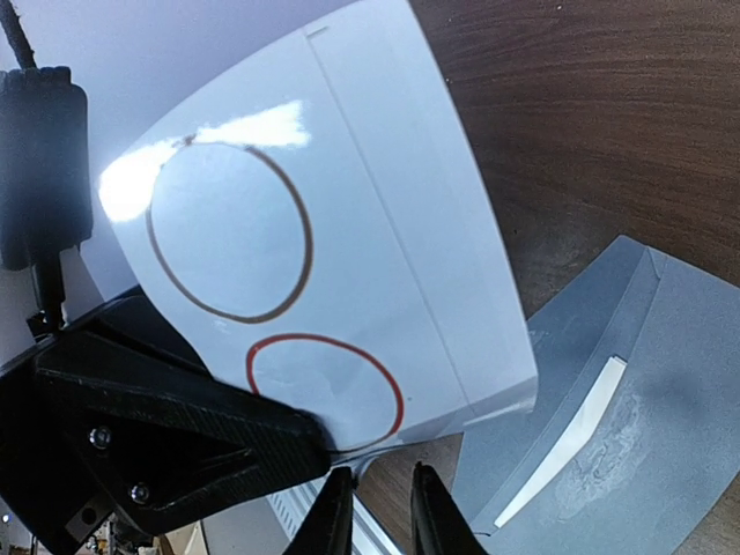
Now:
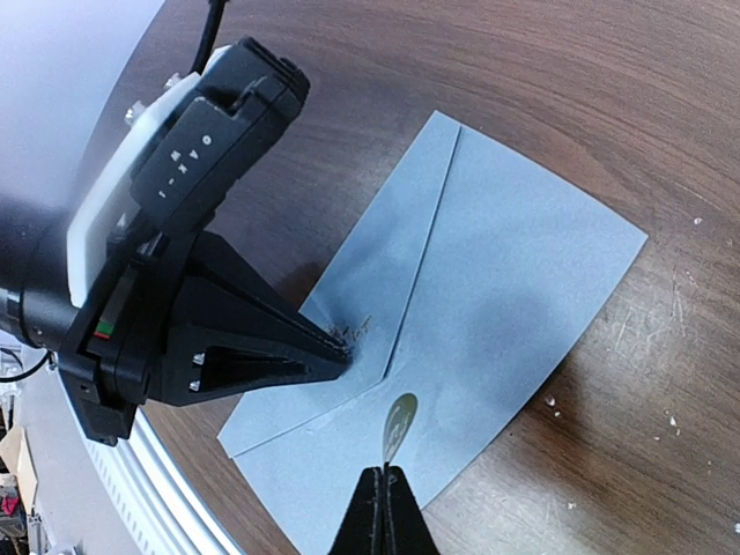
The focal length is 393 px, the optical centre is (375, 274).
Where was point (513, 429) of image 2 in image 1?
[729, 494]
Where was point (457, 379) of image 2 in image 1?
[687, 462]
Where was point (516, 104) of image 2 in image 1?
[708, 234]
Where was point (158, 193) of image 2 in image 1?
moved
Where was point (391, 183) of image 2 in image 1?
[622, 312]
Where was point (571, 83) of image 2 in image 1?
out of view
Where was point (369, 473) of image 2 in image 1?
on the gripper
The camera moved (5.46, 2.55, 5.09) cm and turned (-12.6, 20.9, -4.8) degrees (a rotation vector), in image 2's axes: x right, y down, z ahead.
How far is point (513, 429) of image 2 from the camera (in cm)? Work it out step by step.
In image 1: (729, 494)
Lens distortion: too large to triangulate
Estimated depth ≈ 13.6 cm
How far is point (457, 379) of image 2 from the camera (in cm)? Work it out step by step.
In image 1: (687, 462)
Lens distortion: too large to triangulate
Estimated depth ≈ 14.8 cm
